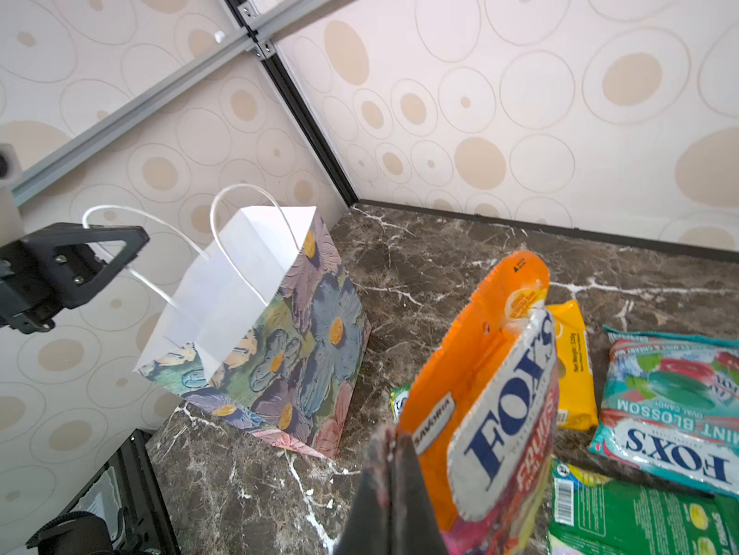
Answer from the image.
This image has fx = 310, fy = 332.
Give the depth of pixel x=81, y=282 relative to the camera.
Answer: I'd say 30.7 centimeters.
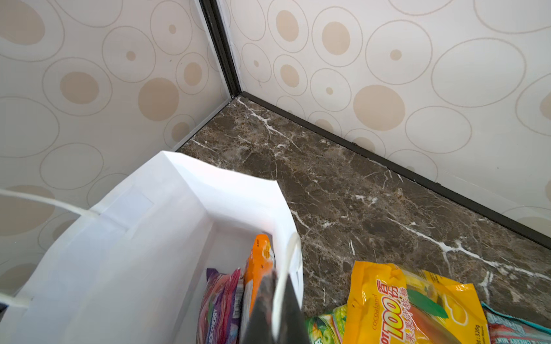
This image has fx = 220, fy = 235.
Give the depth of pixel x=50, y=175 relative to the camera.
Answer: I'd say 44.0 centimeters.
